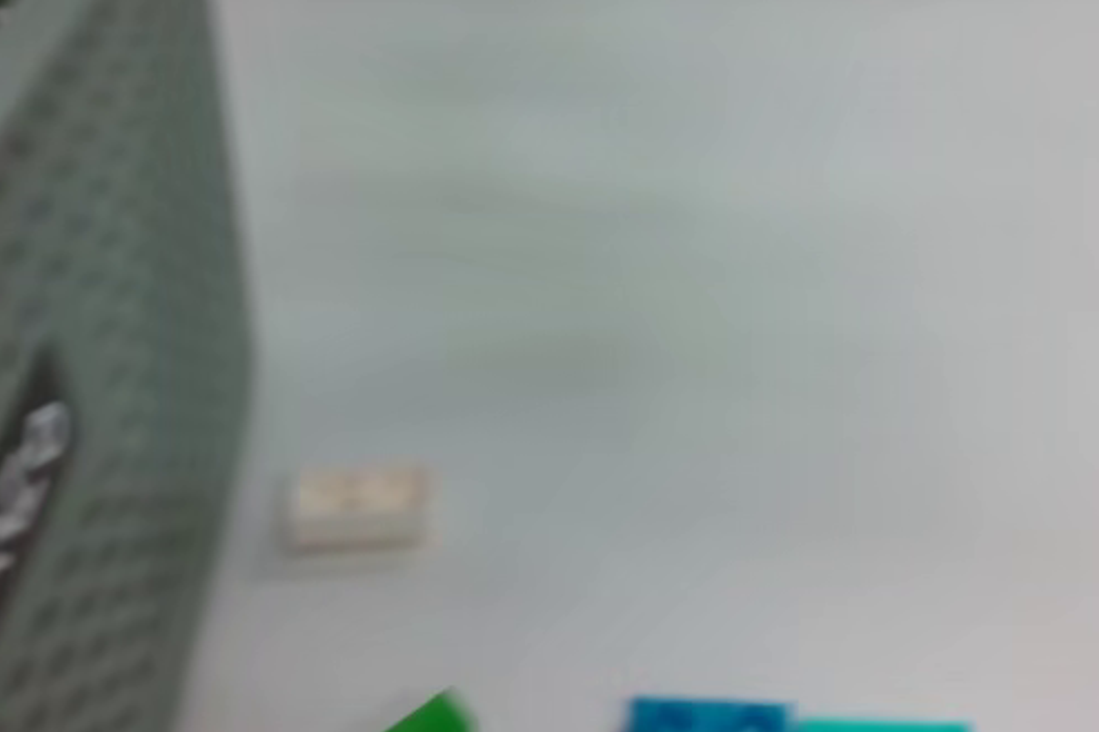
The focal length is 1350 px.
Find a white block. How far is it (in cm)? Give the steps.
Location: (359, 506)
Opposite edges: (351, 468), (356, 550)
Size in pixels = √((356 − 351)² + (550 − 468)²) = 82 px
Actual size ≈ 1.8 cm
Distance = focal length × actual size / size in pixels = 1350 × 1.8 / 82 = 29.6 cm
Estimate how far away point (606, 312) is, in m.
0.37
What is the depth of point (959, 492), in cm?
31.0
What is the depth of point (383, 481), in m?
0.31
